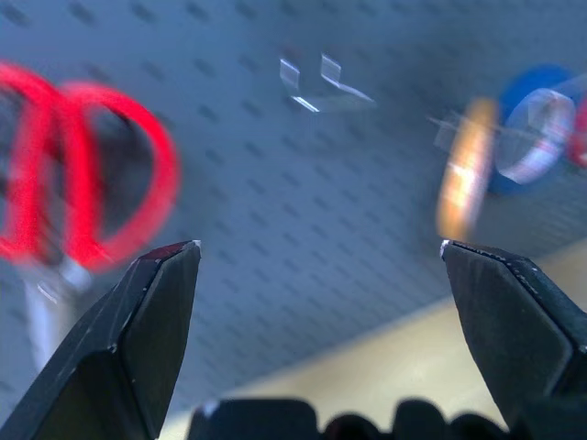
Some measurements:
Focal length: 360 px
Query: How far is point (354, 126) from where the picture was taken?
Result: 22.9 cm
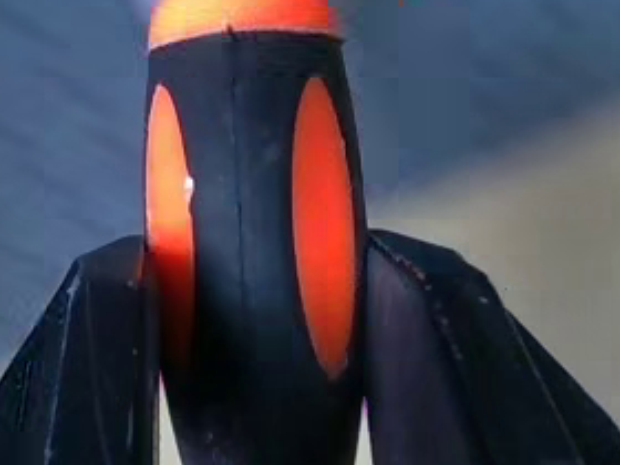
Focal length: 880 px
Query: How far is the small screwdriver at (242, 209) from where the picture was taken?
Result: 9.1 cm
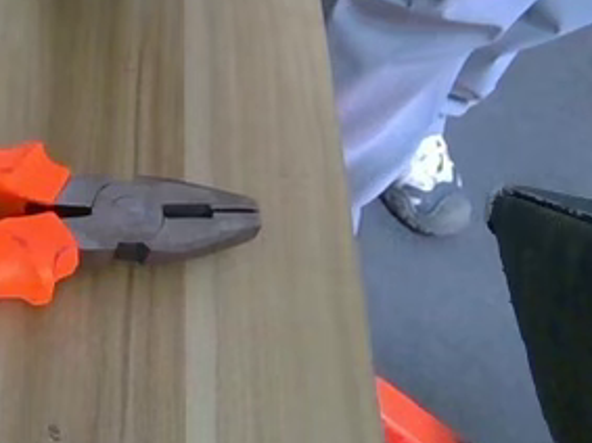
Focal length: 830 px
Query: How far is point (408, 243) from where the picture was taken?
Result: 114.8 cm
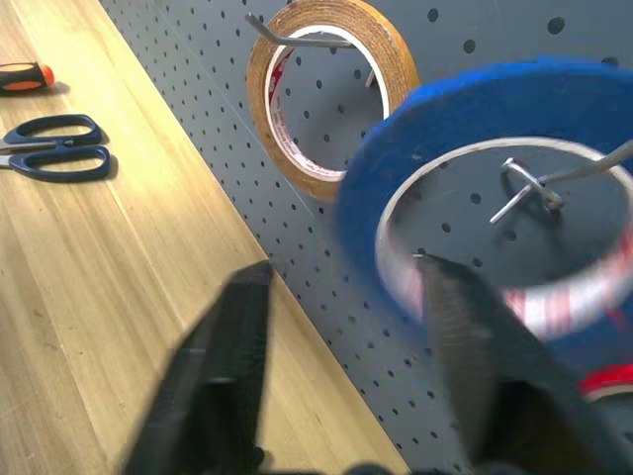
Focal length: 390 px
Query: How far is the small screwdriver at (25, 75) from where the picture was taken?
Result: 36.9 cm
